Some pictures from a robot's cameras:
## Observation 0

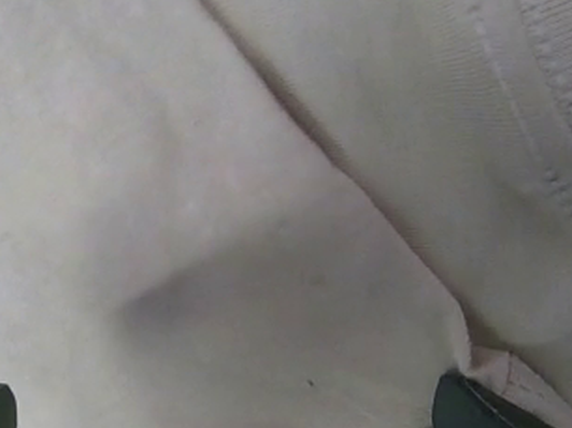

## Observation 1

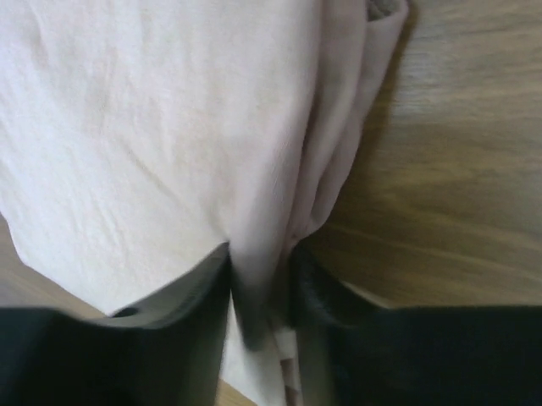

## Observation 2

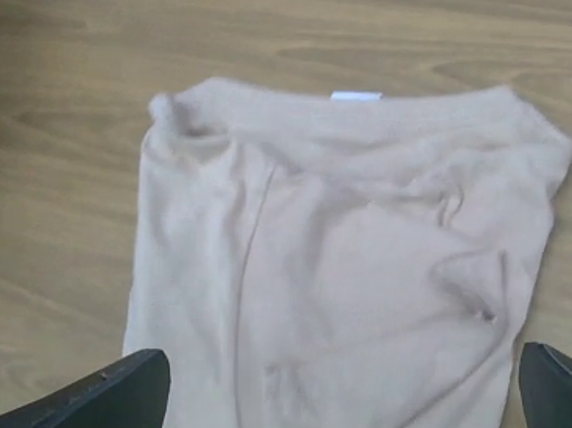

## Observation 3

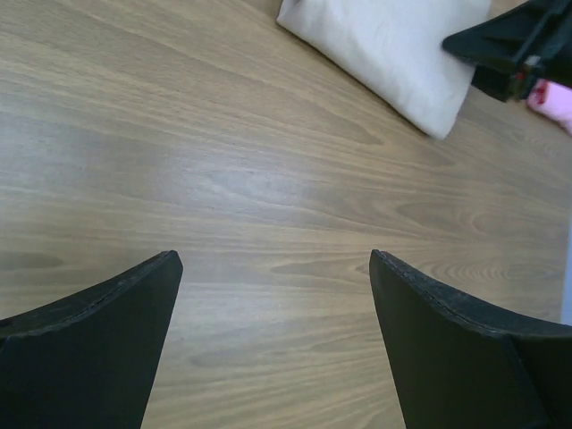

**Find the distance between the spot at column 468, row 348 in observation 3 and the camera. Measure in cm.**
7.2cm from the camera.

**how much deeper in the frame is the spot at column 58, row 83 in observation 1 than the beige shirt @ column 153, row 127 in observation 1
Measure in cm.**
It's 3.3cm deeper.

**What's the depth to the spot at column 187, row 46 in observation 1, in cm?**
13.3cm.

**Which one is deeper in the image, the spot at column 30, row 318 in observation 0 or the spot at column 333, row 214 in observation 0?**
The spot at column 30, row 318 in observation 0 is further.

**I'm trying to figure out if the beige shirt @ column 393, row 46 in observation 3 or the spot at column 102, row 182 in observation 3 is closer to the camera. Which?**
It looks like the spot at column 102, row 182 in observation 3 is nearer.

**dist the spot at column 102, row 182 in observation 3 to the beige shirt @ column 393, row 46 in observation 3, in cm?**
It comes to 27.4cm.

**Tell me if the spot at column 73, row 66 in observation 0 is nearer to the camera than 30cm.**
yes

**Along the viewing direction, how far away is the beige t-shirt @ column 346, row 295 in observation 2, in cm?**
The beige t-shirt @ column 346, row 295 in observation 2 sits about 34.0cm away.

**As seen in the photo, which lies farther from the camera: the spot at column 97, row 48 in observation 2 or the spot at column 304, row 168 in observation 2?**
The spot at column 97, row 48 in observation 2 is farther.

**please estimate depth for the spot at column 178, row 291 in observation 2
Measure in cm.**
38.1cm.

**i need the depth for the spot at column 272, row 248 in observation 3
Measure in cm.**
Around 28.8cm.

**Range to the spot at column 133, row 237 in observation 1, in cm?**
Close to 19.8cm.

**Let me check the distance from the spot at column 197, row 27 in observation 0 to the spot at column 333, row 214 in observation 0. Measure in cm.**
Approximately 4.3cm.

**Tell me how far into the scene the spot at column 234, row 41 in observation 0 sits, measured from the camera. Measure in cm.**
Looks like 14.1cm.

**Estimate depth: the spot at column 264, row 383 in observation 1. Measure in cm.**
About 15.3cm.

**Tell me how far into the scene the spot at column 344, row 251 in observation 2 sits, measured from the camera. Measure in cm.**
Roughly 34.6cm from the viewpoint.

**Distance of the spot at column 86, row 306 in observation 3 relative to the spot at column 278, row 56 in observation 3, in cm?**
25.2cm or so.

